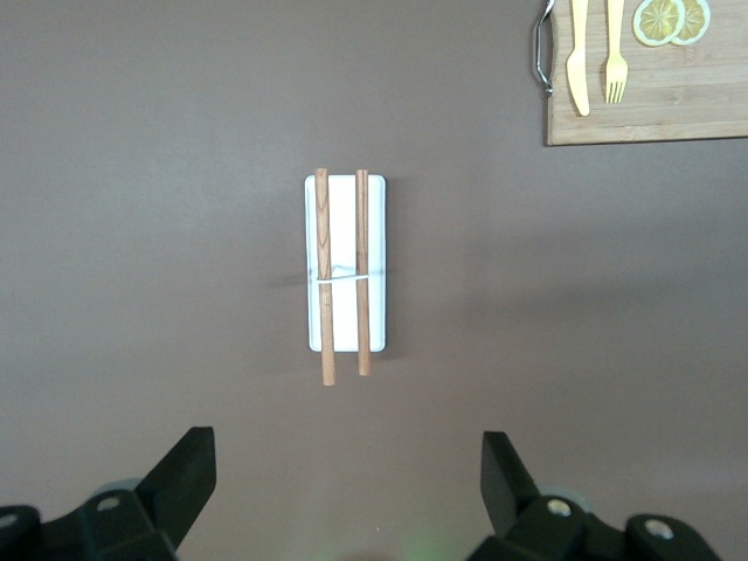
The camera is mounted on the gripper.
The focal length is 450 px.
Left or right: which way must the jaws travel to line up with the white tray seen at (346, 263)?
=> Left for the white tray seen at (346, 263).
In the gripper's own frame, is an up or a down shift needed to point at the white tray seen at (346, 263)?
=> The gripper should go up.
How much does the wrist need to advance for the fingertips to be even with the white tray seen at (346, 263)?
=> About 0.442m.
